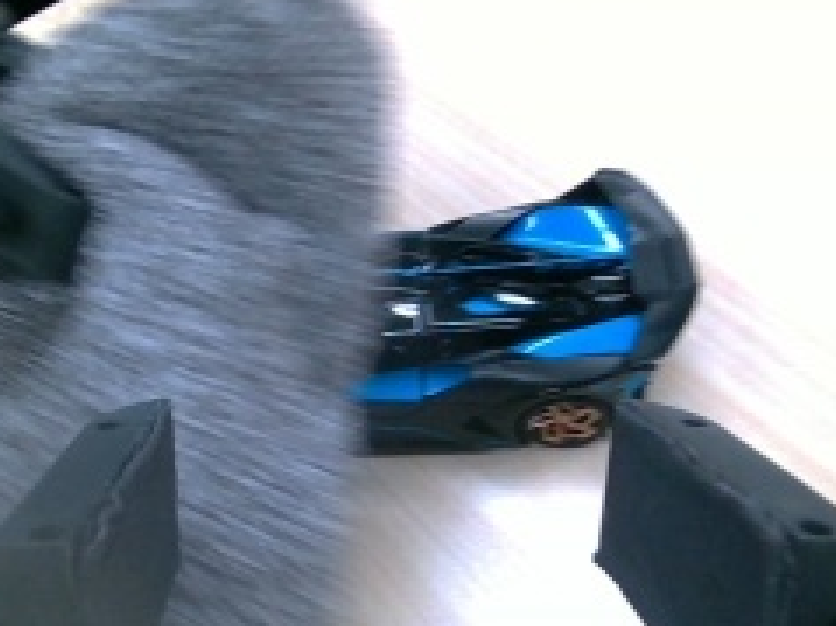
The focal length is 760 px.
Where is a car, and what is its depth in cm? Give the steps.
Pixel: (540, 295)
Edges: (375, 372), (693, 277)
Span in pixels = √((693 − 375)² + (372 − 277)²) = 332 px
True span ≈ 7.7 cm
Distance from the camera = focal length × true span / span in pixels = 760 × 7.7 / 332 = 17.6 cm
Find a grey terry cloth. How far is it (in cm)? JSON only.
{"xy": [204, 110], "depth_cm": 15.1}
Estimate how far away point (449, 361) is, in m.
0.185
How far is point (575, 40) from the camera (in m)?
0.295
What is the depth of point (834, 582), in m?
0.068
